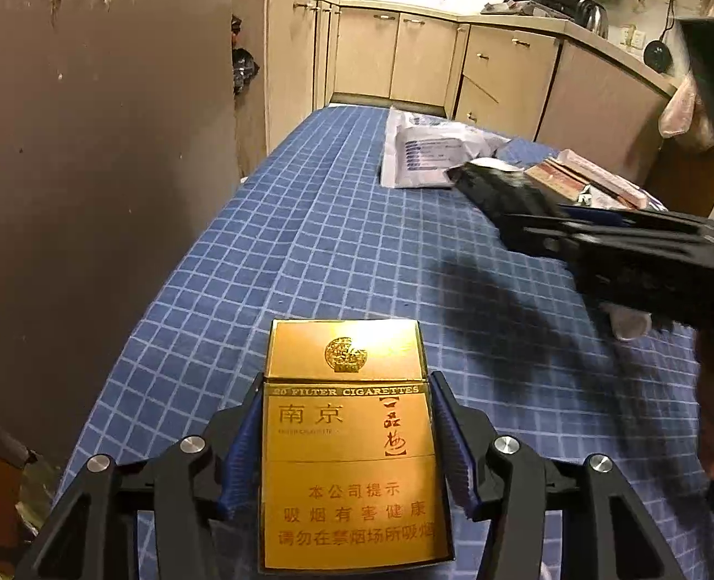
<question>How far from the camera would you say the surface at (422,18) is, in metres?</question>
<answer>1.644</answer>
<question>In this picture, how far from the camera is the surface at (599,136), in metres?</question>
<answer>0.776</answer>
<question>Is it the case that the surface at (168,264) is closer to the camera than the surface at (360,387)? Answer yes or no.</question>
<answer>No.</answer>
